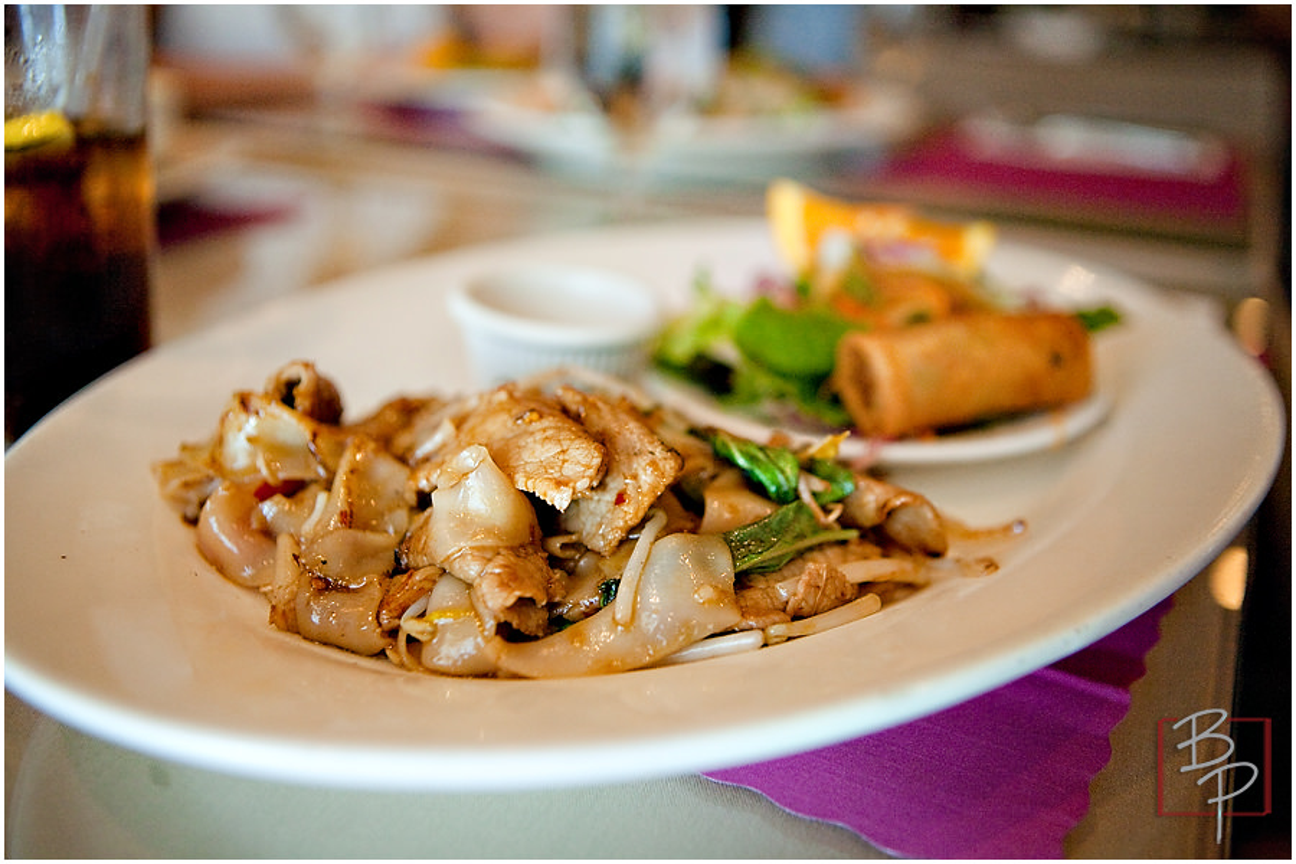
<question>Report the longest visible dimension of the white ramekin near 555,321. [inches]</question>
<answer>2.5in.</answer>
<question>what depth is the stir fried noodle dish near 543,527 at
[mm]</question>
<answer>Close to 344mm.</answer>
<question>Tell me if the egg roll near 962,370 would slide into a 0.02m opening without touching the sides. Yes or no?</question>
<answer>No.</answer>
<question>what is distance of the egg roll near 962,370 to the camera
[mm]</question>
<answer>I'd estimate 452mm.</answer>
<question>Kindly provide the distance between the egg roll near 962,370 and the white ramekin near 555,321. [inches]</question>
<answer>approx 5.3in</answer>
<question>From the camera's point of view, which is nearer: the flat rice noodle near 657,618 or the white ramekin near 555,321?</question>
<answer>The flat rice noodle sits closer.</answer>
